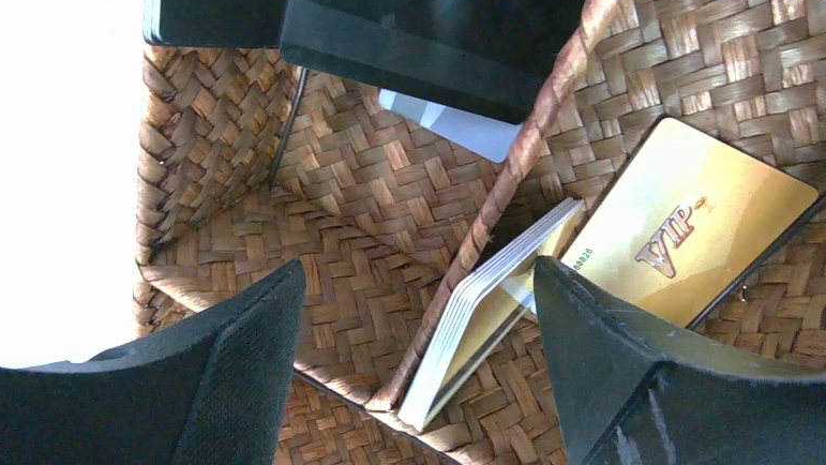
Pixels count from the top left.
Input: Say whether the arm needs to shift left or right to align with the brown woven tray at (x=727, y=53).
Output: Right
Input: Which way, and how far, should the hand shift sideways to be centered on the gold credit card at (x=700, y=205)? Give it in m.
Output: Right: 0.097 m
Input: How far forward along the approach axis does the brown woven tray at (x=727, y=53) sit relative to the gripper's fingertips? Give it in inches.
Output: 1.8 in
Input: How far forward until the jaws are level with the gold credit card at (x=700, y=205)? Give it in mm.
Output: 23 mm
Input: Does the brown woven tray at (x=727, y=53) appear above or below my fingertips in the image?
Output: Above
